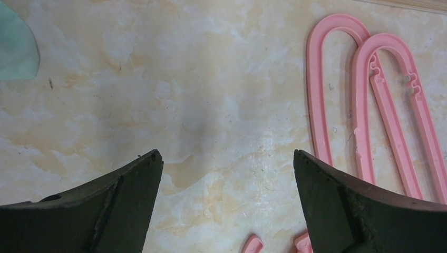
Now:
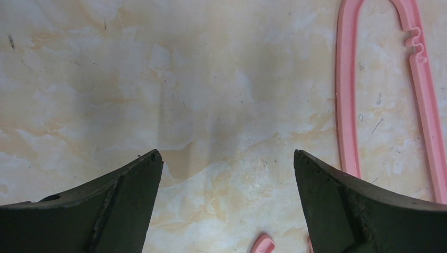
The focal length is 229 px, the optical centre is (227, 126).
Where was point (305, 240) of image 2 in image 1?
[293, 240]
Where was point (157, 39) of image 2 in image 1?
[160, 75]
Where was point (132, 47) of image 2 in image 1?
[140, 82]
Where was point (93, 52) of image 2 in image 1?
[111, 88]
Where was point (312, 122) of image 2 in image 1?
[291, 135]
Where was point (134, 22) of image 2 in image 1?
[142, 63]
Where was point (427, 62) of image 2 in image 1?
[384, 82]
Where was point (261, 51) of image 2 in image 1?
[244, 79]
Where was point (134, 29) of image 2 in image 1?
[142, 68]
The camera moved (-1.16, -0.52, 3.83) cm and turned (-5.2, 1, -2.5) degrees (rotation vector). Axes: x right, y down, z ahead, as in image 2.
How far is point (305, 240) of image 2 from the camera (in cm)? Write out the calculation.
In image 1: (293, 240)
Lens distortion: small
Corrected for the turn = (293, 240) rotated by (5.2, -1, 2.5) degrees = (282, 217)
Disparity in x = 282 − 305 = -23 px
Pixels from centre = 282 − 227 = 55 px
Depth = (focal length × move right − pixels from centre × move ahead) / disparity = (229 × (-1.16) − 55 × 3.83) / (-23) = (-265.64 − 210.65) / (-23) = -476.29 / (-23) = 20.7 cm
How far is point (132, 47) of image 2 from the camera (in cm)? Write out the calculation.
In image 1: (140, 82)
Lens distortion: small
Corrected for the turn = (140, 82) rotated by (5.2, -1, 2.5) degrees = (136, 56)
Disparity in y = 56 − 47 = 9 px, too small to triangulate
Depth by eye ≈ 15.9 cm
